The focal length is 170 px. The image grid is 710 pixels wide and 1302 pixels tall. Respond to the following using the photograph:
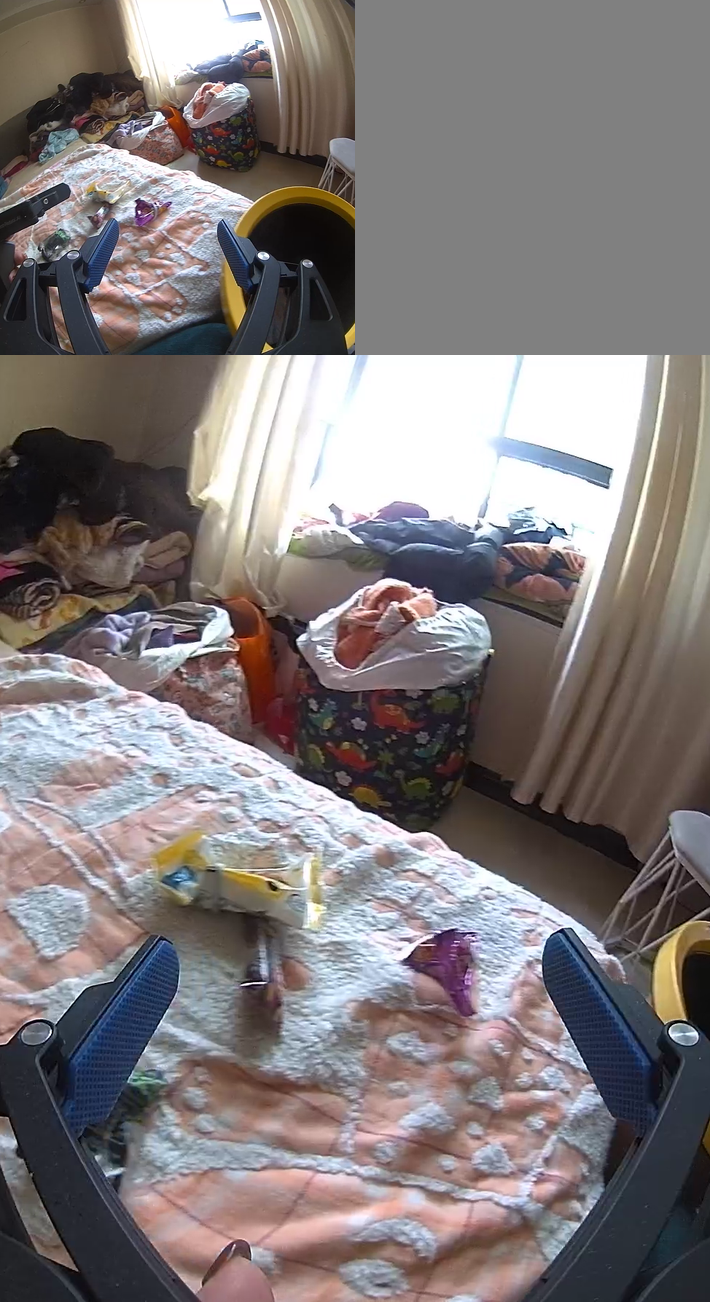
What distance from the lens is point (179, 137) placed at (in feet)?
5.240

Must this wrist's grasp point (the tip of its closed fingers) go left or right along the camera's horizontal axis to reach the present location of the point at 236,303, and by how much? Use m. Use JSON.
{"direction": "right", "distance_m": 0.061}

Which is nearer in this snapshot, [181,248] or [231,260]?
[231,260]

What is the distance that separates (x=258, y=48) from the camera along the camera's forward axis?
2.996 ft

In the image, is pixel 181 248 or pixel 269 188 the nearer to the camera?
pixel 181 248

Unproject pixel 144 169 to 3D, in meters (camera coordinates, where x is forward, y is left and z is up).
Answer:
(0.430, 0.085, 0.020)

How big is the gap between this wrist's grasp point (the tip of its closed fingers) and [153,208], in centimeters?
15.1

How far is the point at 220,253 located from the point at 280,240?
107 mm

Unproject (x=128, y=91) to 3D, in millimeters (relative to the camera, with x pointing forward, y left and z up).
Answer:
(1596, 517, 936)

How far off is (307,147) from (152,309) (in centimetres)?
127.8

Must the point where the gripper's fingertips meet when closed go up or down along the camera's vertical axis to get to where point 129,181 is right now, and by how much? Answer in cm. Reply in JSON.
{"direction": "up", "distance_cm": 2.9}

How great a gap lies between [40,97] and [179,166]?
2086 millimetres

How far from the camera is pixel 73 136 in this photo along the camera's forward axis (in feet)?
4.033

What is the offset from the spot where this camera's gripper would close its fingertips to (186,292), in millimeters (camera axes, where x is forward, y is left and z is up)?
(51, -20, -111)

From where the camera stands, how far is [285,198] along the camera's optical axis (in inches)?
8.47

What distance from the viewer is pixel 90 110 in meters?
1.437

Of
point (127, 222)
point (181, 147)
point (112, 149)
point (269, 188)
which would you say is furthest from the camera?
point (181, 147)

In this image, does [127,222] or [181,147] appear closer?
[127,222]

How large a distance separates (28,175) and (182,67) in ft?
6.271

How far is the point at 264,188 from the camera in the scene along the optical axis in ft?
3.223

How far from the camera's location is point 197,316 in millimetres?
163

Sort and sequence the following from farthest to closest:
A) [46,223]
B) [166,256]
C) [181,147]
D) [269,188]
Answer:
[181,147], [269,188], [46,223], [166,256]

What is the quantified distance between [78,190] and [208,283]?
403 mm

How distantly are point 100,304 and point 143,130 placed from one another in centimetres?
128.7

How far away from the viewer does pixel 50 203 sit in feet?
0.416

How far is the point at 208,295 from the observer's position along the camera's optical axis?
7.11 inches

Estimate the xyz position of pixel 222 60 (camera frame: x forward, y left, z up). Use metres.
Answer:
(1.137, -0.394, 0.993)
